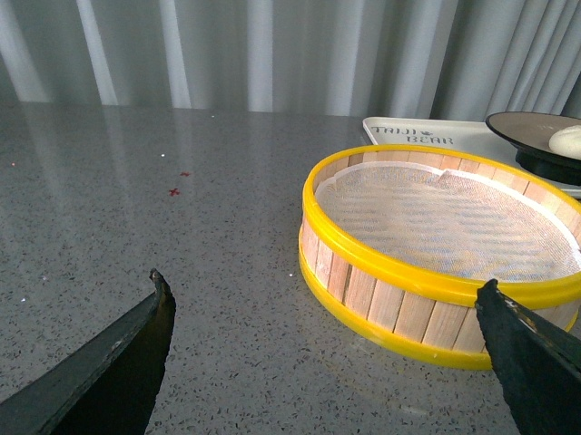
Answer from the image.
From where this photo was taken, how far away is the point at (x=205, y=72)? That's 26.5 inches.
Depth of the point at (x=243, y=161) from the viewer? That's 19.4 inches.
Estimate the distance between the camera and the point at (x=191, y=302). It's about 10.6 inches away.
